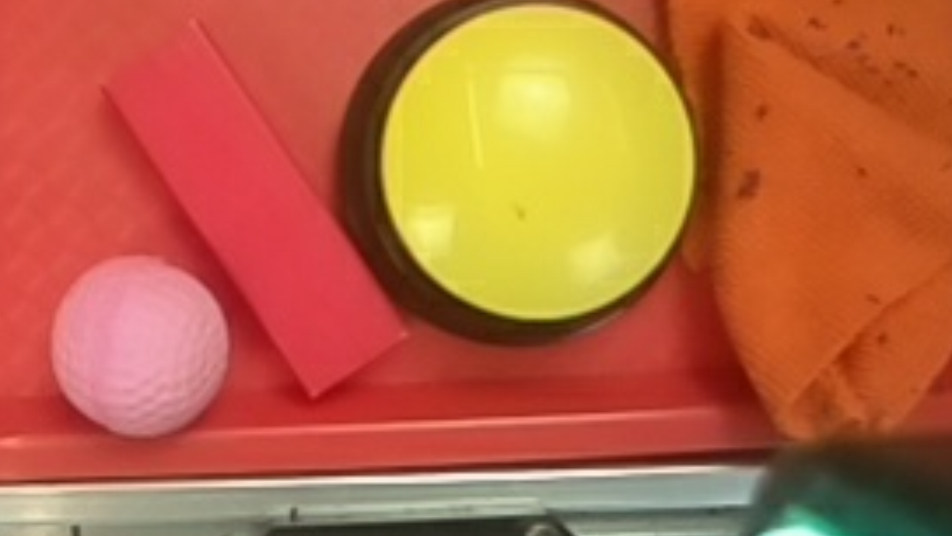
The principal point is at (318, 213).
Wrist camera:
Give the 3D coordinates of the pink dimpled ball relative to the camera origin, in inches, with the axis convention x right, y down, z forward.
(-1.6, 1.1, 10.1)
